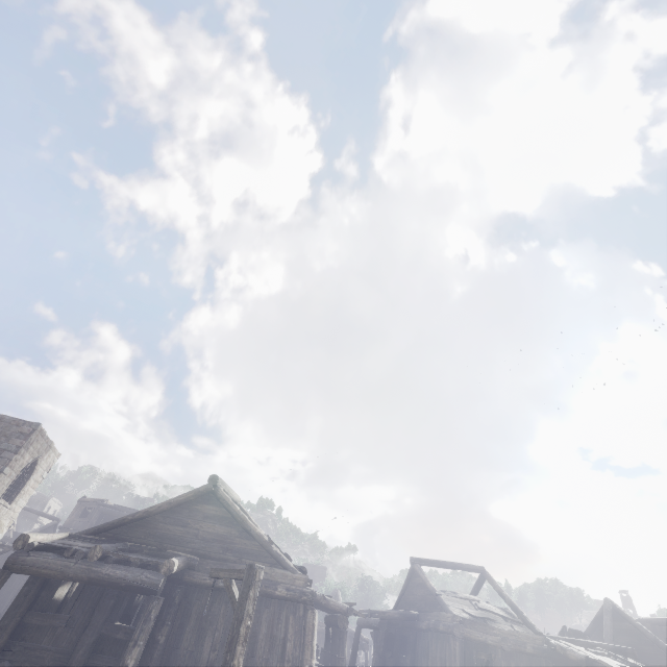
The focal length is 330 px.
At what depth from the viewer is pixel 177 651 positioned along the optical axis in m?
10.6

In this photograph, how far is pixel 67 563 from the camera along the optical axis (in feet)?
32.7

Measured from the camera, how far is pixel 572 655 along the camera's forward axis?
1563 centimetres

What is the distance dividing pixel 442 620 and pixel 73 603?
56.0 ft

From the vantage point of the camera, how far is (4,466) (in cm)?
2089

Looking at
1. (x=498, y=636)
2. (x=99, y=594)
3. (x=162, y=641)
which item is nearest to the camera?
(x=162, y=641)

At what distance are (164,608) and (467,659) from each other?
14.5 metres

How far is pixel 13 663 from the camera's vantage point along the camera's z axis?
993cm

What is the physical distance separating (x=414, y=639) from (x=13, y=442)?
2790 cm

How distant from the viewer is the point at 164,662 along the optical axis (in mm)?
10422

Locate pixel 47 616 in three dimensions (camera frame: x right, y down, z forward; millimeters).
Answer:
(-9108, 9008, 10617)

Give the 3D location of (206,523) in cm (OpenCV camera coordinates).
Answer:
(-497, 747, 1309)

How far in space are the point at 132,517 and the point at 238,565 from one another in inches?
175

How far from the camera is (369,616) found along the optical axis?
71.0 ft

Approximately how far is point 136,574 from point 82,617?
116 inches

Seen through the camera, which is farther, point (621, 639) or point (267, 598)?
point (621, 639)

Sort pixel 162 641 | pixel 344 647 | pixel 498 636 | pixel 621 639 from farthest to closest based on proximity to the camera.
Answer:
1. pixel 621 639
2. pixel 498 636
3. pixel 344 647
4. pixel 162 641

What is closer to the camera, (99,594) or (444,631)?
(99,594)

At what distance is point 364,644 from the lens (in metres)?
32.6

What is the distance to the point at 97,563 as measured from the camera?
400 inches

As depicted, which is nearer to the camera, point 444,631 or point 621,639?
point 444,631

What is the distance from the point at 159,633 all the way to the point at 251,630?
2862mm

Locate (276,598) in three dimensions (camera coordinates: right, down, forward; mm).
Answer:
(-2024, 9451, 11883)
